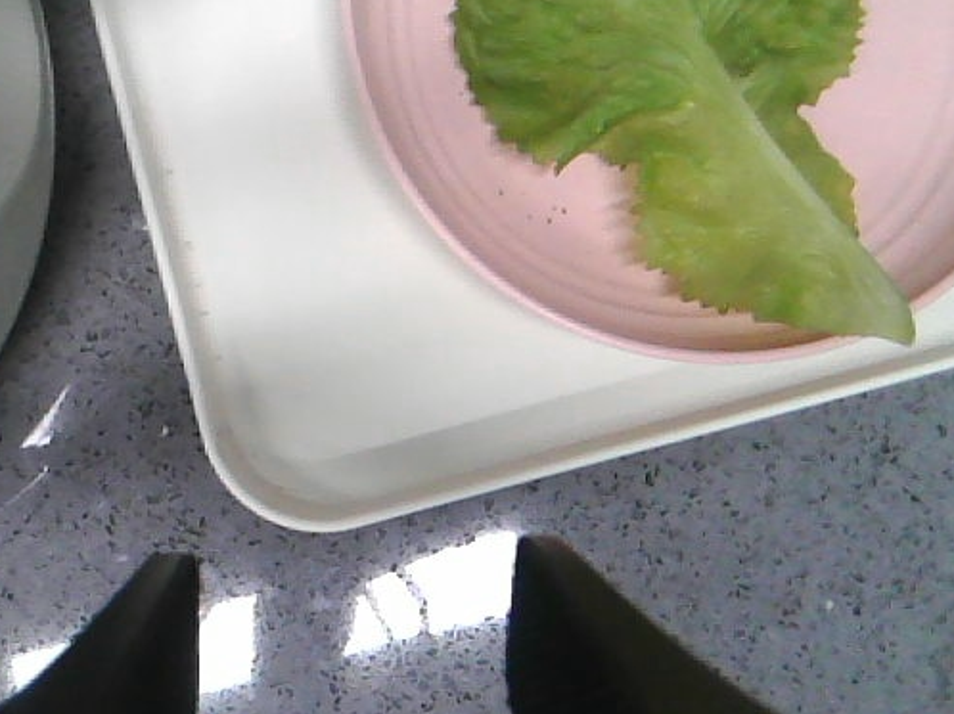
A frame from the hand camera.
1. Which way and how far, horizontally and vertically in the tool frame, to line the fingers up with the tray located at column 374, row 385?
Right by 0.4 inches, then down by 1.2 inches
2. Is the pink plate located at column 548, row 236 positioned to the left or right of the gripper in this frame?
Right
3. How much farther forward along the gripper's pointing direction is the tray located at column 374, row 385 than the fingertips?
5.7 inches
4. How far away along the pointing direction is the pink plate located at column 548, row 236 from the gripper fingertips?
6.5 inches
